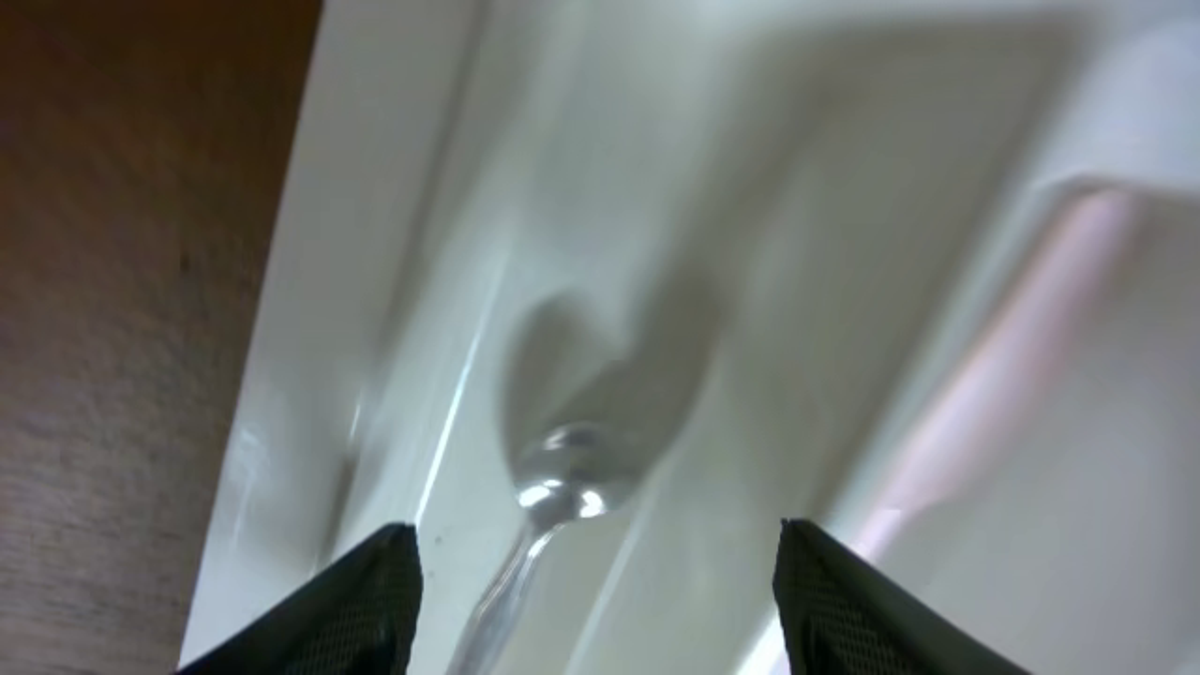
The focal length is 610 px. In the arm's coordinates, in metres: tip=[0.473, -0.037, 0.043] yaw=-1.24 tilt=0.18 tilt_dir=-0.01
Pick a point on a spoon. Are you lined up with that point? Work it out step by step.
Spoon: pixel (576, 475)
Going straight down, the gripper lands at: (585, 427)
Offset right in the picture ≈ -0.002 m
Offset up in the picture ≈ -0.012 m
Picture right, in the arm's axes = (cos(yaw), sin(yaw)) = (cos(-1.24), sin(-1.24)) = (0.325, -0.946)
Picture up, in the arm's axes = (-sin(yaw), cos(yaw)) = (0.946, 0.325)
Move = offset right × picture right + offset up × picture up = -0.002 × (0.325, -0.946) + (-0.012) × (0.946, 0.325) = (-0.012, -0.002) m
New position = tip + move = (0.473, -0.037) + (-0.012, -0.002) = (0.461, -0.039) m
Length of the move = √((-0.012)² + (-0.002)²) = 0.012 m
Lined up (within 0.02 m)? 0.012 < 0.02, so yes
